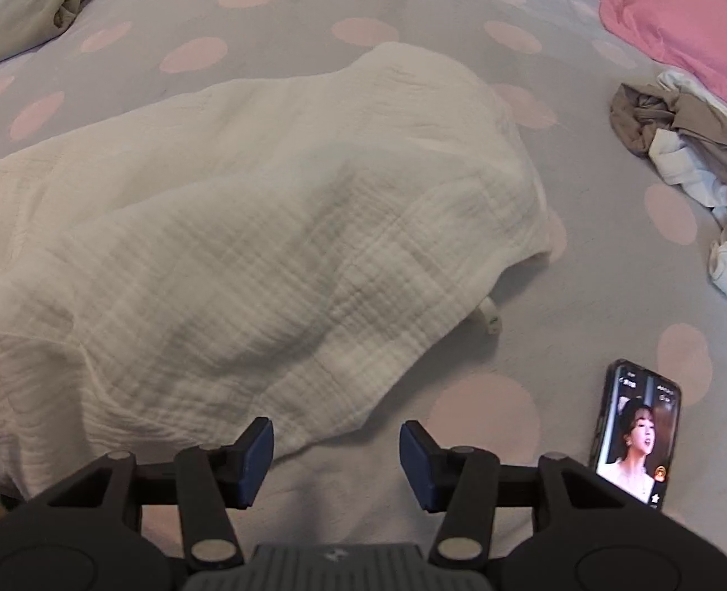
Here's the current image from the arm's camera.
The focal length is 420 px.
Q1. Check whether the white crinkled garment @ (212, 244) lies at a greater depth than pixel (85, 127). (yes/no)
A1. No

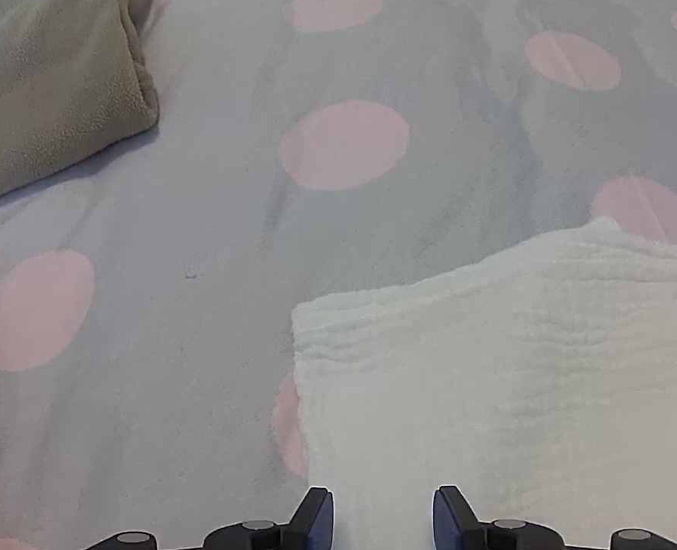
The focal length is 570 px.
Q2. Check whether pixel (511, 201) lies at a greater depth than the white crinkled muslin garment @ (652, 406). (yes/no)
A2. Yes

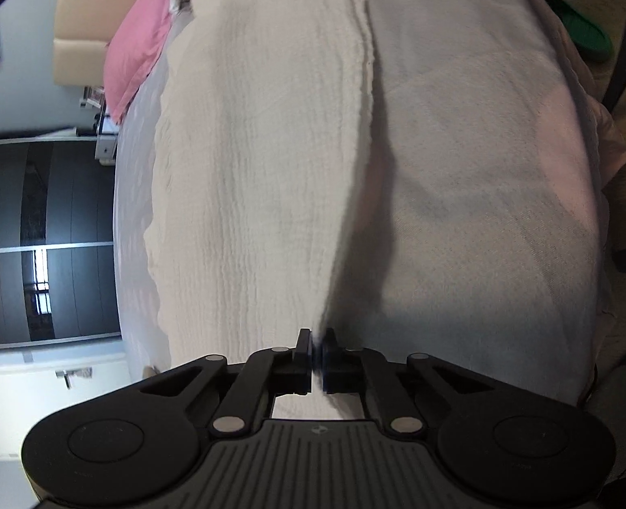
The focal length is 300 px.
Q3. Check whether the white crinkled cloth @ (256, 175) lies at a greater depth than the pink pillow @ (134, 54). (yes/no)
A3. No

